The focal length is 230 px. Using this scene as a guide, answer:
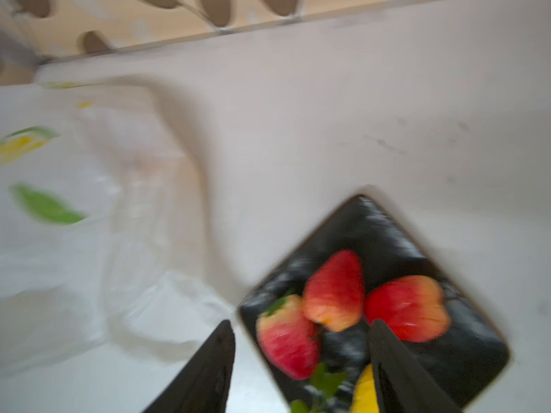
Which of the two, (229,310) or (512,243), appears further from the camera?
(229,310)

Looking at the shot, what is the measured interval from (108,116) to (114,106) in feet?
0.061

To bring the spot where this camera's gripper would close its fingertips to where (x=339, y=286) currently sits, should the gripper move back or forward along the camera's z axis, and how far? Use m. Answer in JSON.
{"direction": "forward", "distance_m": 0.125}

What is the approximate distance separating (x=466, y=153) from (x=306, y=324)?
0.259 metres

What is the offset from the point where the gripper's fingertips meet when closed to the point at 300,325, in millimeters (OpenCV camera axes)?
(16, 60, 130)

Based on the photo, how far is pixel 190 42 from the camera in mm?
470

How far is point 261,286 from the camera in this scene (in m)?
0.278

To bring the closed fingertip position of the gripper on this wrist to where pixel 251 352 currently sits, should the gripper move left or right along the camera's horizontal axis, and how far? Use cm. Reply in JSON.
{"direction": "left", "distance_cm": 3.5}

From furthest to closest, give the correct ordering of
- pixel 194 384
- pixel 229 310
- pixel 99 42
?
pixel 99 42 > pixel 229 310 > pixel 194 384

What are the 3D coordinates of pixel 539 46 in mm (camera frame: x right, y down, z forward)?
(334, -190, 251)

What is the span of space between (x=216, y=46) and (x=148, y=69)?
0.150 meters

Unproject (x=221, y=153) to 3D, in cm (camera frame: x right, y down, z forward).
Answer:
(-8.2, -7.8, 37.4)

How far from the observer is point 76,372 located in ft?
1.187

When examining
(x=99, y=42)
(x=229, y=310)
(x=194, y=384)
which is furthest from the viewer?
(x=99, y=42)

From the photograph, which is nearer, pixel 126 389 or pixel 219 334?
pixel 219 334

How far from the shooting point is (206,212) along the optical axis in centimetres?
35.6

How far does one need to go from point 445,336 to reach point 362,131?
9.35 inches

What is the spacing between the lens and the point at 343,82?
332 mm

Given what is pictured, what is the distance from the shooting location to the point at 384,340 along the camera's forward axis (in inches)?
3.00

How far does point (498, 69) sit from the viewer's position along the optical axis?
0.261 metres

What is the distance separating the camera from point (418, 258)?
227 millimetres

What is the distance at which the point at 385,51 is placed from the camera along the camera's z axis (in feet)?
1.058

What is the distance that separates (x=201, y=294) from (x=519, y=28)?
0.536 m

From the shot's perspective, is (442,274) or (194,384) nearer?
(194,384)

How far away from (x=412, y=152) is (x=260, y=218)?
8.40 inches

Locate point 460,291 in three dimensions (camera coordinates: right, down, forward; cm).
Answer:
(19.3, 8.3, 22.2)

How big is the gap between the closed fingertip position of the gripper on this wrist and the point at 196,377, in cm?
4.2
